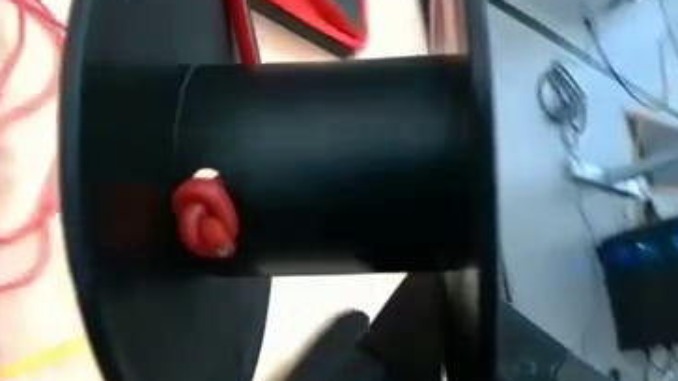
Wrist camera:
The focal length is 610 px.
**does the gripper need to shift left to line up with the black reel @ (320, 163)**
yes

